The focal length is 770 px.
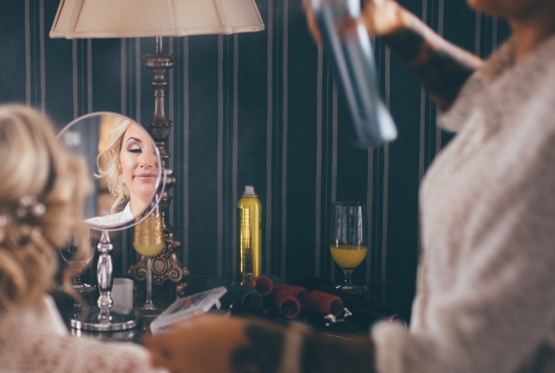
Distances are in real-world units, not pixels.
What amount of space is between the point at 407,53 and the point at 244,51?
29.6 inches

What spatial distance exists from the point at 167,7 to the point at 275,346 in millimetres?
841

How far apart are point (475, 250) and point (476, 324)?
8 centimetres

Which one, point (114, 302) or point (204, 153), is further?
point (204, 153)

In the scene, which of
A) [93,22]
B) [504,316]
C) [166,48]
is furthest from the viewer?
[166,48]

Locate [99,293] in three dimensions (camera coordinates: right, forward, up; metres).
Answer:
(-0.39, 1.65, -0.23)

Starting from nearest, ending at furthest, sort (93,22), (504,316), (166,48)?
(504,316) < (93,22) < (166,48)

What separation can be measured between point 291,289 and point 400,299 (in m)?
0.41

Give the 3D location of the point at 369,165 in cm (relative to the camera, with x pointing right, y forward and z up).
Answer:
(22, 199, 5)

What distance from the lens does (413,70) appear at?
1.30m

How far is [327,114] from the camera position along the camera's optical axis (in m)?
1.97

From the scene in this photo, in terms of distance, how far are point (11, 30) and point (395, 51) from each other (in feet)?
3.60

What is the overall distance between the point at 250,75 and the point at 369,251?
0.53 metres

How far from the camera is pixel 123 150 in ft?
5.53

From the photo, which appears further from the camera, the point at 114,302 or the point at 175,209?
the point at 175,209

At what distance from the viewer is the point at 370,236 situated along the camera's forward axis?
2.01 meters

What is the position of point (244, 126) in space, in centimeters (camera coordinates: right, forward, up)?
(-9, 197, 15)

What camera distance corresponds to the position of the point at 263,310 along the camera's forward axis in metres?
1.58

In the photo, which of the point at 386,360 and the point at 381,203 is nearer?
the point at 386,360

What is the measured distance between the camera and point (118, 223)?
1.68 metres

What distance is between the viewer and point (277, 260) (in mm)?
2014

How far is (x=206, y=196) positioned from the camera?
1995mm

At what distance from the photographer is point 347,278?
1828 millimetres
